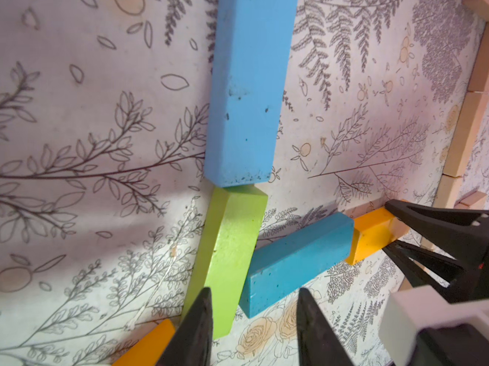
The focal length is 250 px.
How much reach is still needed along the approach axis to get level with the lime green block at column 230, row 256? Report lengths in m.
0.021 m or so.

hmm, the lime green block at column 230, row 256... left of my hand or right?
Looks like left.

